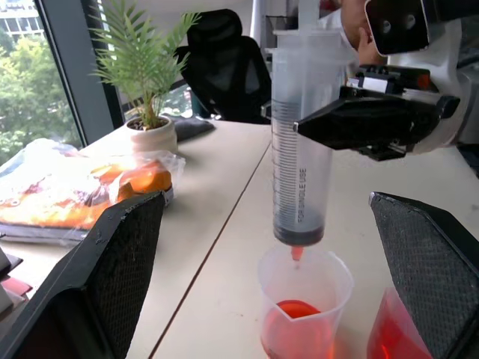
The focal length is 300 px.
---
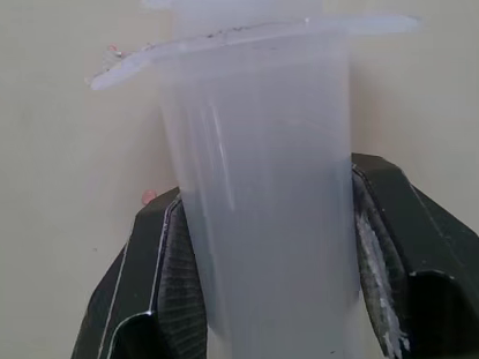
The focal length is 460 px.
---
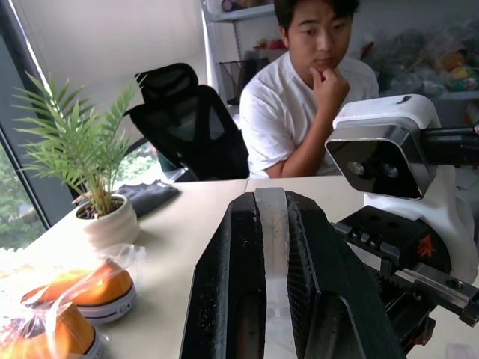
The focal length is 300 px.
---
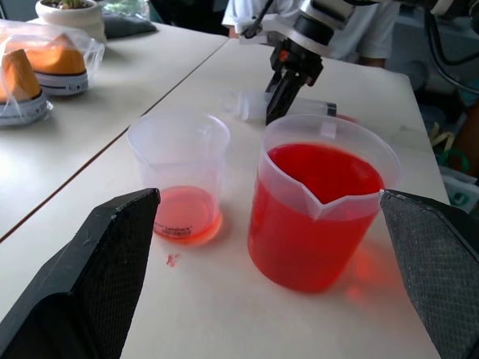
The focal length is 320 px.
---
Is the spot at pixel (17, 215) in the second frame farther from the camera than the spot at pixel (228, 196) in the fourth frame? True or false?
false

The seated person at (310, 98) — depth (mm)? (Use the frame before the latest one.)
851

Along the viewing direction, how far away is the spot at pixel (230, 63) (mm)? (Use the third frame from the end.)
73

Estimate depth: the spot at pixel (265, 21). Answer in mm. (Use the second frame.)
73

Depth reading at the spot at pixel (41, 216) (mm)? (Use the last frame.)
266

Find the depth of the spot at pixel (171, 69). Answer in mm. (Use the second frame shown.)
75

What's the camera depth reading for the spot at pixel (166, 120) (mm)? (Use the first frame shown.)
575

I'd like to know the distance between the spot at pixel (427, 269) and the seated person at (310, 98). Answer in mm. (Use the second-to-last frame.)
785

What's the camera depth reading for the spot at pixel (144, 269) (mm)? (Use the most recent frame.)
86

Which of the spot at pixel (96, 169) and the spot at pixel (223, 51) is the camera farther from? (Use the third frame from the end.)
spot at pixel (96, 169)

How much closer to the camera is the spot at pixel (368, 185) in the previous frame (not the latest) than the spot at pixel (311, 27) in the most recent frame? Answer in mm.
197

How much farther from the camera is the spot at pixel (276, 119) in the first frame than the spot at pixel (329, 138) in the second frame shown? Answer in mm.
111

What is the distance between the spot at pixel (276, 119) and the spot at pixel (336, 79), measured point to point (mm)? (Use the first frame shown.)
42

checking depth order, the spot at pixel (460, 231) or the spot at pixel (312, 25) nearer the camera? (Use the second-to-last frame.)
spot at pixel (460, 231)

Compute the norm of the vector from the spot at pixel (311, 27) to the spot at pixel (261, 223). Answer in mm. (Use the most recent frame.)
250

